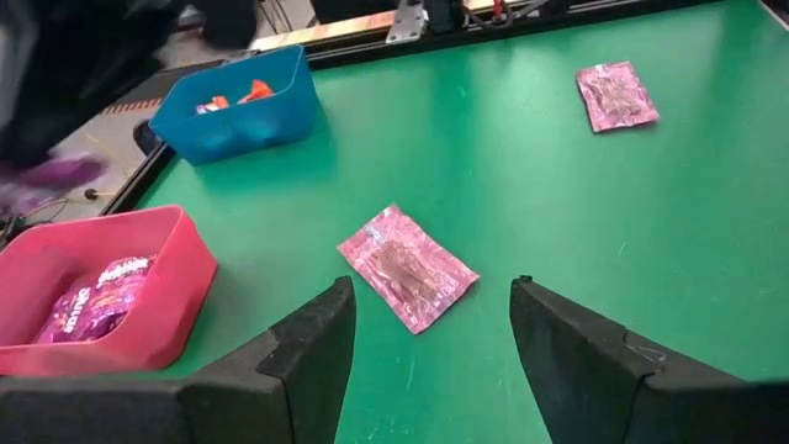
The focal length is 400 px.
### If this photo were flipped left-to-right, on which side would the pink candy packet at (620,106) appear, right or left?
left

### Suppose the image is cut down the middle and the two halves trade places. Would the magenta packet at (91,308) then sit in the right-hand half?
yes

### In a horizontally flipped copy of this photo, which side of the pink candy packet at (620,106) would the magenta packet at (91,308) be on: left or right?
right

